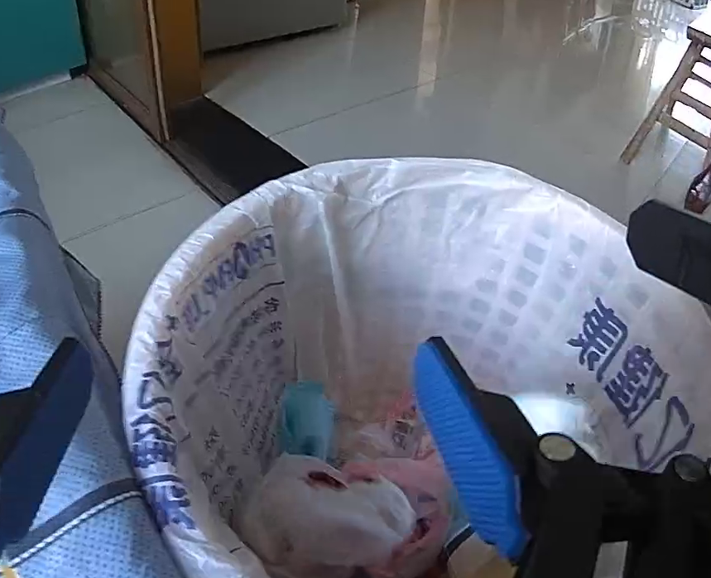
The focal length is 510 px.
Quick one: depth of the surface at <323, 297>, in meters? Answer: Maybe 0.324 meters.
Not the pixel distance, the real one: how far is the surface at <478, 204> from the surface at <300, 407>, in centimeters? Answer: They're about 16.8 centimeters apart.
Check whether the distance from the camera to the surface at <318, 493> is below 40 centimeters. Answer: Yep.
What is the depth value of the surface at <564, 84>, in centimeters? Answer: It's about 177.1 centimeters away.
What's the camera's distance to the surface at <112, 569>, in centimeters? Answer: Estimated at 11.8 centimeters.
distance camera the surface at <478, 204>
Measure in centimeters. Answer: The camera is 31.1 centimeters from the surface at <478, 204>.
